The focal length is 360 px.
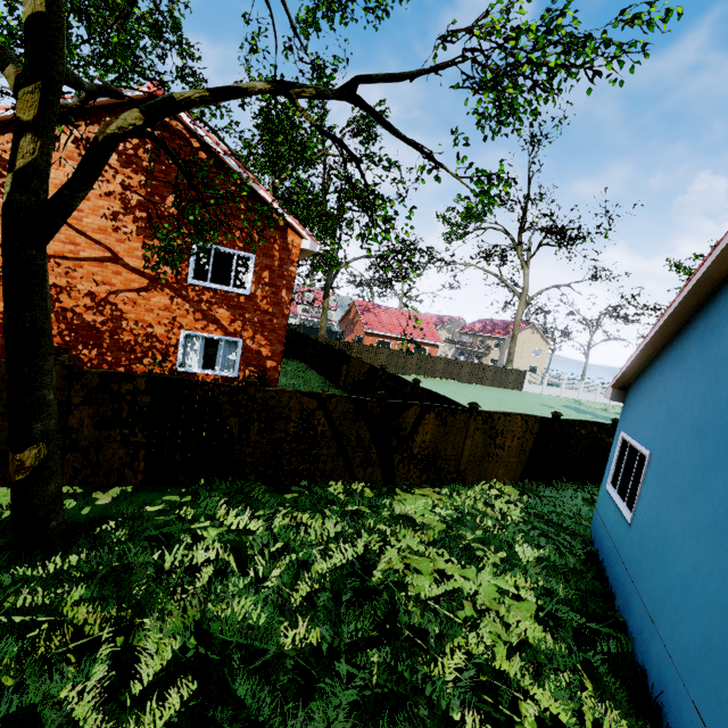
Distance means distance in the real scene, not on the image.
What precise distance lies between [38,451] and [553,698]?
295 inches

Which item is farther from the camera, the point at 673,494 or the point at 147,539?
the point at 147,539

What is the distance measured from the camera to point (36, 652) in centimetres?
409

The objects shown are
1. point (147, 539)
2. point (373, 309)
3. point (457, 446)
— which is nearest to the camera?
point (147, 539)

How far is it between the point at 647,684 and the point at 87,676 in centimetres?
708

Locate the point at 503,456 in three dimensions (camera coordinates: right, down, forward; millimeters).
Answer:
(4360, 2901, 11391)

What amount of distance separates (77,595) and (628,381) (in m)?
11.1

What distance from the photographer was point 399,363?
36031 mm

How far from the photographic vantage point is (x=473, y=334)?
6744 centimetres

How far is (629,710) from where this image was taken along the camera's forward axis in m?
4.55

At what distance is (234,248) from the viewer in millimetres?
12555

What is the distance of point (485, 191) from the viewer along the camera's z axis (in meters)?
7.04

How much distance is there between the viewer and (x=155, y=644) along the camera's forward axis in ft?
15.1

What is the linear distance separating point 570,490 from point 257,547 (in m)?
10.2

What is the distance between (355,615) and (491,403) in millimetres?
25662

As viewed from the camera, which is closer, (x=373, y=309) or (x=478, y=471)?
(x=478, y=471)

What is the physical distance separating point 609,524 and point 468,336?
207 ft

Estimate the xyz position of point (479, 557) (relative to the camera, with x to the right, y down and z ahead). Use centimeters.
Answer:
(238, 400, 750)

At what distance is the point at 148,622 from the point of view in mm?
4406

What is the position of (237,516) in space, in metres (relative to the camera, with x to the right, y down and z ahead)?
(-2.54, 3.06, 7.28)

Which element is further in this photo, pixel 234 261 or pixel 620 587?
pixel 234 261

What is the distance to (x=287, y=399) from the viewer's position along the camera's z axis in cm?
858

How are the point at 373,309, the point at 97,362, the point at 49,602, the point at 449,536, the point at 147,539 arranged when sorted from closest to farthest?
the point at 49,602, the point at 147,539, the point at 449,536, the point at 97,362, the point at 373,309
